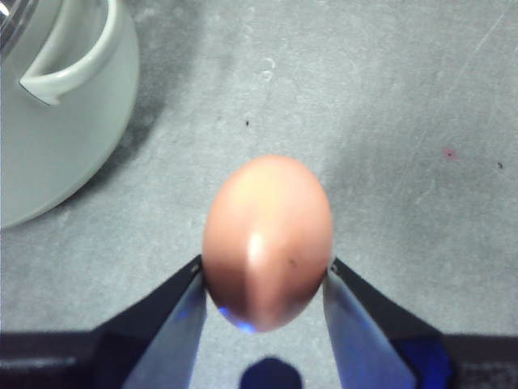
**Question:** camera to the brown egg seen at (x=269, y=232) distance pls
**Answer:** Estimated at 0.102m.

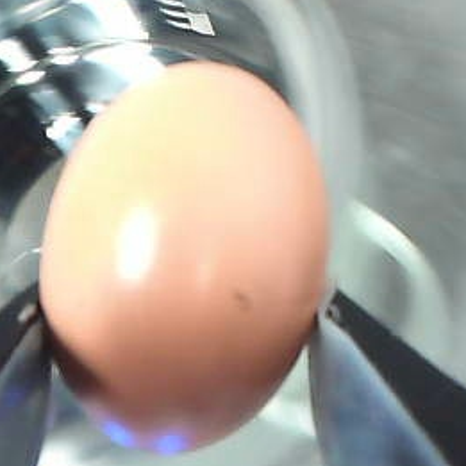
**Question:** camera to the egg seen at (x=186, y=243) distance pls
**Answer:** Estimated at 0.102m.

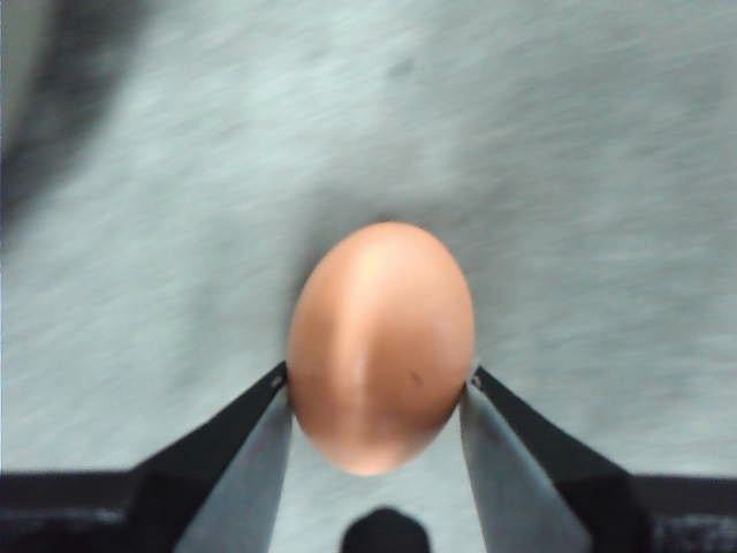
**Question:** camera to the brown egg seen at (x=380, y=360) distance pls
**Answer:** Estimated at 0.103m.

